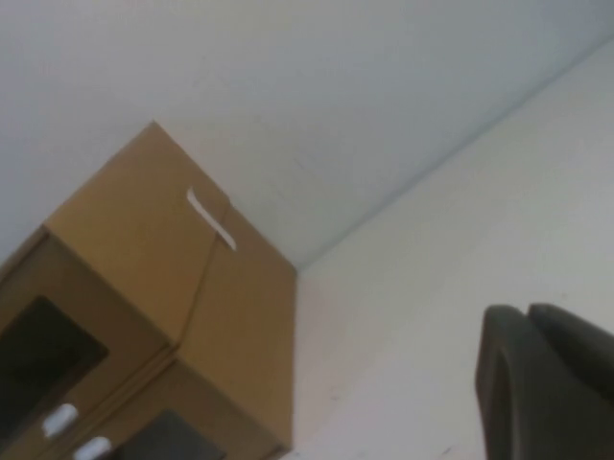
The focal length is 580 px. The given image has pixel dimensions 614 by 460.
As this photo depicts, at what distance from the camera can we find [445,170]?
2.465 ft

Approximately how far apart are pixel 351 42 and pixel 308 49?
53 millimetres

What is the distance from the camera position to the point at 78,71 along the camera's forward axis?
28.67 inches

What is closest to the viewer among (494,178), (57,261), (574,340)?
(574,340)

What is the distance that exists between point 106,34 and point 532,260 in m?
0.550

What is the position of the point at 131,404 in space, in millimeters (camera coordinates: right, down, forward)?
(-146, 147, 508)

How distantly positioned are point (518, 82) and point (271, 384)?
0.482m

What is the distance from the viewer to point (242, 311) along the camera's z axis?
62.4 cm

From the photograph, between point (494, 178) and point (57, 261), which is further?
point (494, 178)

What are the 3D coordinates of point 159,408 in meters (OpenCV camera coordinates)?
(-0.122, 0.151, 0.510)

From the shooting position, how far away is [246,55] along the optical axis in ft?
2.350

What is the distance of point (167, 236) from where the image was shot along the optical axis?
1.944 feet

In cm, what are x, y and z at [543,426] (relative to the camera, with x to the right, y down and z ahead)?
(3.0, 2.3, 7.2)

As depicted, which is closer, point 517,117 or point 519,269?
point 519,269

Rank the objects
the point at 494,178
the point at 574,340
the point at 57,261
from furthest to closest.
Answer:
the point at 494,178 → the point at 57,261 → the point at 574,340

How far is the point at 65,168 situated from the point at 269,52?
31.2 centimetres

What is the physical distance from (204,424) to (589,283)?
1.101 feet

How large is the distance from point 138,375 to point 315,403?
0.559 ft

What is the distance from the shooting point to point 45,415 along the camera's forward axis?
52.2cm

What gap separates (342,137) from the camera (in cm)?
76.4

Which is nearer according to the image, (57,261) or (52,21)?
(57,261)

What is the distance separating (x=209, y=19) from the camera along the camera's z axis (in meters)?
0.699

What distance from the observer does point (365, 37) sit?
2.328 feet
